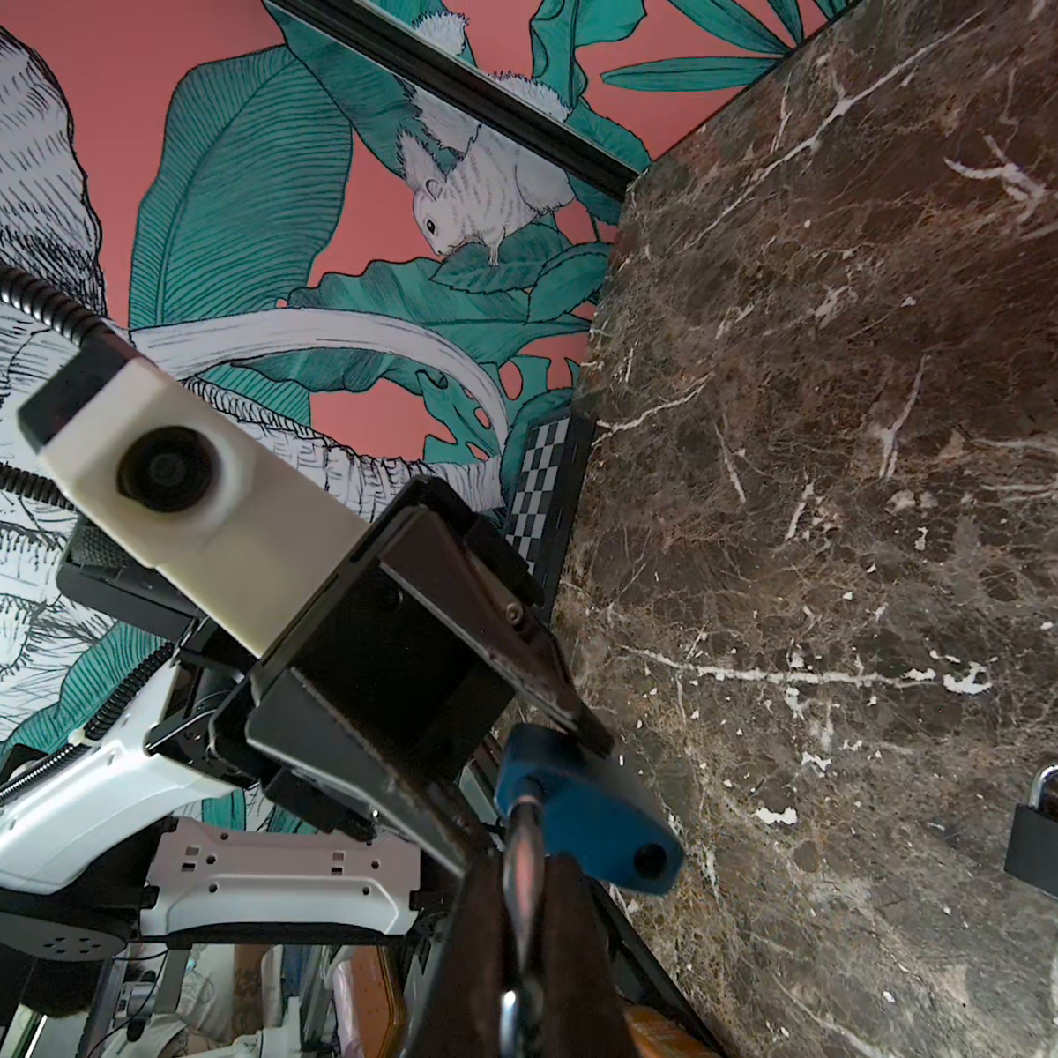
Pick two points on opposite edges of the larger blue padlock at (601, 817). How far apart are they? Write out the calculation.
True size: about 4.1 cm
Edge pixels: (501, 767), (682, 857)
Size in pixels = sqrt((682 - 501)^2 + (857 - 767)^2) = 202 px
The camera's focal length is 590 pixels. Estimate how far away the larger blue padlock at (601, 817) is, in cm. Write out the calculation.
Distance from the camera = focal length * true size / size in pixels = 590 * 4.1 / 202 = 12.0 cm
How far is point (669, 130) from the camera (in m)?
0.708
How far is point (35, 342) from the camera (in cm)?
61.7
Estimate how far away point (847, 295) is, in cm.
41.3
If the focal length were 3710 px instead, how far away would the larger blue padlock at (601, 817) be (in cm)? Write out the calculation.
Distance from the camera = focal length * true size / size in pixels = 3710 * 4.1 / 202 = 75.3 cm
